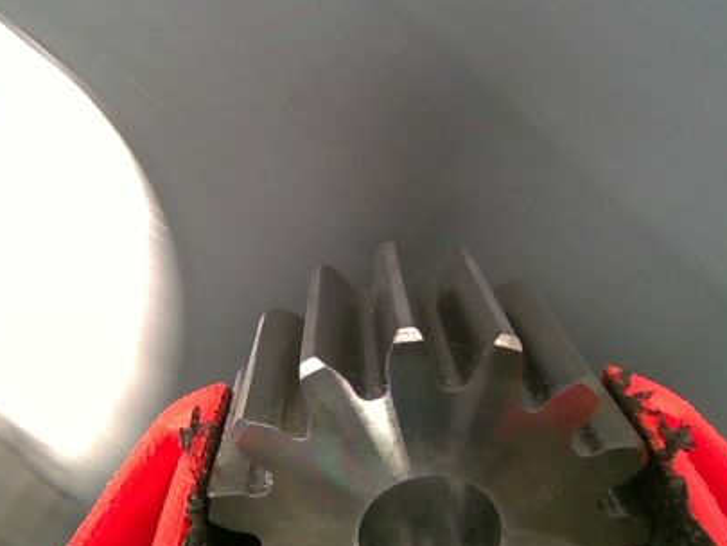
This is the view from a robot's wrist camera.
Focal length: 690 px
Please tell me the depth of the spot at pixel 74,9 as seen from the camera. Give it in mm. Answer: 140 mm.
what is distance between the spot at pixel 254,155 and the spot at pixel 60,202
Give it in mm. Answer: 43 mm.
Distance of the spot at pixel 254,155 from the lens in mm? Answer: 153 mm.
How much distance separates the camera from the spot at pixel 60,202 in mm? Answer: 149 mm.
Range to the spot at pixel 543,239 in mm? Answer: 162 mm.
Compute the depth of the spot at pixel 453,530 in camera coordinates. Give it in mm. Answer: 81 mm.
